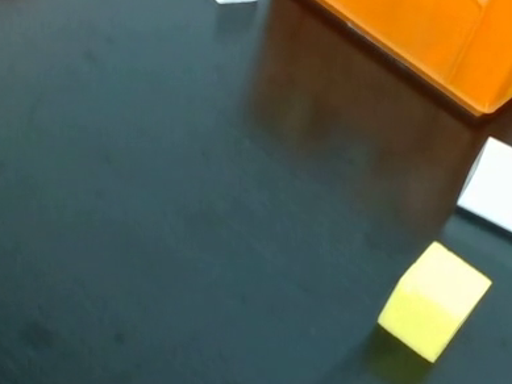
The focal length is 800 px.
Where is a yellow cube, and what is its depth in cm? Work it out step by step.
Location: (433, 300)
Endpoints: (401, 342), (461, 259)
Apparent size = √((461 − 401)² + (342 − 259)²) = 102 px
Physical size ≈ 5.1 cm
Depth = focal length × physical size / apparent size = 800 × 5.1 / 102 = 40.0 cm
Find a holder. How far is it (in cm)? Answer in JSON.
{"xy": [431, 8], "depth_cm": 54.4}
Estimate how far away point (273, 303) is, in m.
0.388
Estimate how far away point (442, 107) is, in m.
0.557
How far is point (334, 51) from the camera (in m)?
0.555
